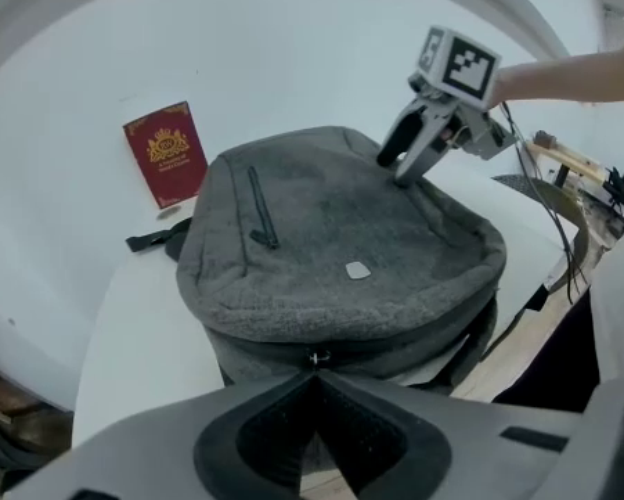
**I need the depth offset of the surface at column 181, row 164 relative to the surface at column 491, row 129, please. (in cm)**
about 25.9 centimeters

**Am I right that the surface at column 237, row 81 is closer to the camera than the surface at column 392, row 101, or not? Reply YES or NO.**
YES

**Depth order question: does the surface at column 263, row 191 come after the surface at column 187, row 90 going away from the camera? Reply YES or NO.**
NO

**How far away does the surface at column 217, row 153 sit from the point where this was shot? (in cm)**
about 50.0 centimeters

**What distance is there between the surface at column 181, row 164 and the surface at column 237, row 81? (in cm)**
about 24.3 centimeters

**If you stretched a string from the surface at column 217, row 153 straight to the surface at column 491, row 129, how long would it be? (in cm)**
about 56.3 centimeters

